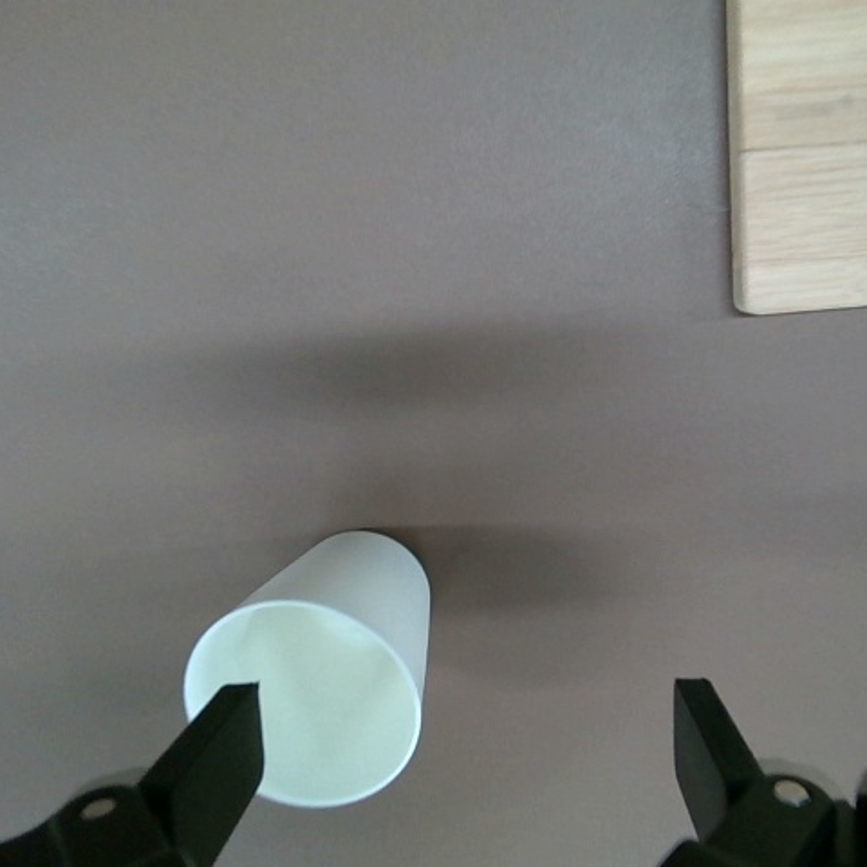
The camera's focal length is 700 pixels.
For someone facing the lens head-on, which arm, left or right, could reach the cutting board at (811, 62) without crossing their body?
Left.

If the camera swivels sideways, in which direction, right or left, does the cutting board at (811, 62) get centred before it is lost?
Right.

